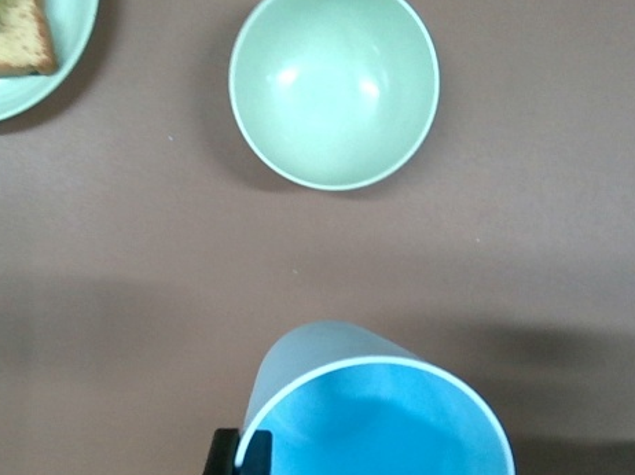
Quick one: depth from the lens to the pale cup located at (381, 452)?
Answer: 20.3 cm.
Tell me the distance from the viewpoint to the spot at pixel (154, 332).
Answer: 39.7 cm.
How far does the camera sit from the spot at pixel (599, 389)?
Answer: 45.0 cm.
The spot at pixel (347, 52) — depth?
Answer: 39.1 cm.
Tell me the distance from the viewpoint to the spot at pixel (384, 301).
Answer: 42.0 cm.
